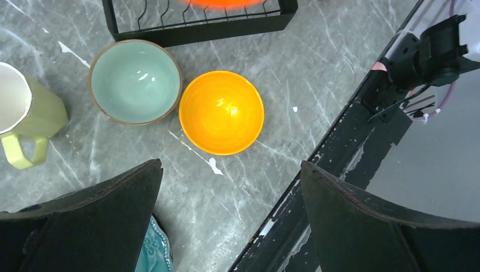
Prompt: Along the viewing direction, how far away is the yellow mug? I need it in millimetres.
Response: 270 millimeters

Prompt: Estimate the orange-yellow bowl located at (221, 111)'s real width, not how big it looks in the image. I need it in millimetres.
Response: 127 millimeters

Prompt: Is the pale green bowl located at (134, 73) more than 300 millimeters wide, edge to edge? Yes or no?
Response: No

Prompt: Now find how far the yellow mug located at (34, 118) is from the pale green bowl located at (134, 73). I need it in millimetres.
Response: 136 millimeters

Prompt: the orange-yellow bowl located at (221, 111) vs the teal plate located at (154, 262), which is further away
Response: The orange-yellow bowl

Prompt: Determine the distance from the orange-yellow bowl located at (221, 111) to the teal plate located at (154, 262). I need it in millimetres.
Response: 235 millimeters

